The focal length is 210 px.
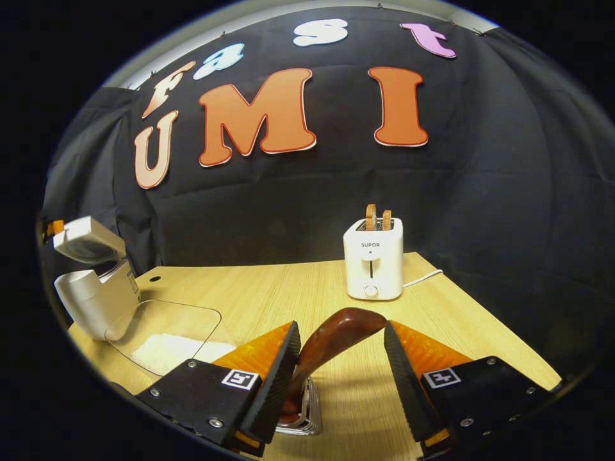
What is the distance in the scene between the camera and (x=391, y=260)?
38.3 cm

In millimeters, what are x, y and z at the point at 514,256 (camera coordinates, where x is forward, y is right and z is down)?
(355, 576, 80)

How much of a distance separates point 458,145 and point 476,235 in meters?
0.324

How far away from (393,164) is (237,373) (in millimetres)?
597

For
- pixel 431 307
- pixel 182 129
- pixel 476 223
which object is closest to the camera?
pixel 431 307

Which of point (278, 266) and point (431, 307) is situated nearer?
point (431, 307)

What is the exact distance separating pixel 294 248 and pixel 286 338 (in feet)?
1.793

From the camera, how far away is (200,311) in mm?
460

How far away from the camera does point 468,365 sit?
51 millimetres

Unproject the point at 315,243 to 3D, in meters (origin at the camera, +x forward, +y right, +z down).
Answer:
(0.646, 0.024, 0.047)

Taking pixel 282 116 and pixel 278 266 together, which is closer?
pixel 282 116

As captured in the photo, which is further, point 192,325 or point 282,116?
point 282,116

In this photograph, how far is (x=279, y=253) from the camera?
2.214 ft

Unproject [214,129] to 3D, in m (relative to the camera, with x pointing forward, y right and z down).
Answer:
(0.539, -0.312, -0.363)

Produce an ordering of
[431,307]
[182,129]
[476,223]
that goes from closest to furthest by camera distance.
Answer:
1. [431,307]
2. [476,223]
3. [182,129]

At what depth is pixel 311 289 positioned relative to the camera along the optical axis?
0.526m

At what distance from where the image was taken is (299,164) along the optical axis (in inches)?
21.85

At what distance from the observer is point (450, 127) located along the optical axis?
43.8 cm

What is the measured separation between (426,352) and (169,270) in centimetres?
98.8

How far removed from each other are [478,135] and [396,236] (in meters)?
0.469

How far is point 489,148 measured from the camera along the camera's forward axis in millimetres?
372

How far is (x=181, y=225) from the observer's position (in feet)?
2.257

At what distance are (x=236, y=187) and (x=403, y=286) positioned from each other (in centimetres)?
57.4
